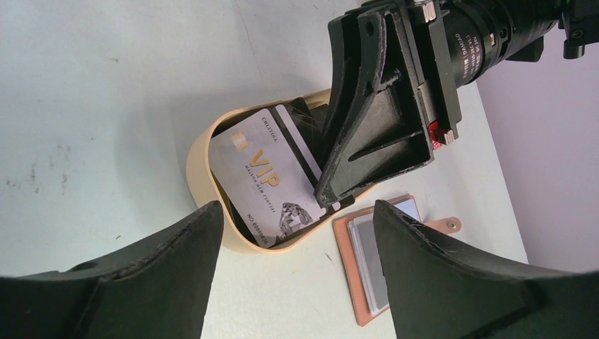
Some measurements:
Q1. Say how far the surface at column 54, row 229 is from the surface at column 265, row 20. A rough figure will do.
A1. ~25 centimeters.

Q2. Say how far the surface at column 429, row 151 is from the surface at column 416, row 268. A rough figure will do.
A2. ~12 centimeters.

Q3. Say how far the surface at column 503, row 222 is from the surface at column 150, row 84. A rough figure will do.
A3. ~69 centimeters.

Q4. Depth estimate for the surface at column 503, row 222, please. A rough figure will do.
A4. ~62 centimeters.

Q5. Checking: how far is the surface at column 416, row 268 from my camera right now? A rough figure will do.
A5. ~9 centimeters.

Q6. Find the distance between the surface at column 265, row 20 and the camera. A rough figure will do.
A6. ~31 centimeters.

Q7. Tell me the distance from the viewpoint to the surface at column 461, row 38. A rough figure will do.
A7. ~18 centimeters.

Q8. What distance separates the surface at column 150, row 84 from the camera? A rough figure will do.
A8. ~21 centimeters.

